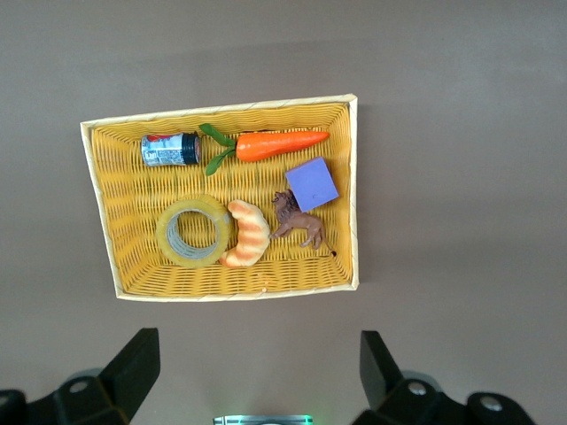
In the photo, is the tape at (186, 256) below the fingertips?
no
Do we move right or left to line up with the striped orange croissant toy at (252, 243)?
left
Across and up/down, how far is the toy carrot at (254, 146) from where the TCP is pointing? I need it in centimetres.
3.2 cm to the left and 11.9 cm up
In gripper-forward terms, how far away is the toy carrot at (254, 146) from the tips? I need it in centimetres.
36.7 cm
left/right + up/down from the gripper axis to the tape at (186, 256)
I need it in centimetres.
14.4 cm to the left and 5.2 cm down
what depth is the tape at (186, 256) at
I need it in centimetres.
54.7 cm
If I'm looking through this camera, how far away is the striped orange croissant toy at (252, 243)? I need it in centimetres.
54.6 cm
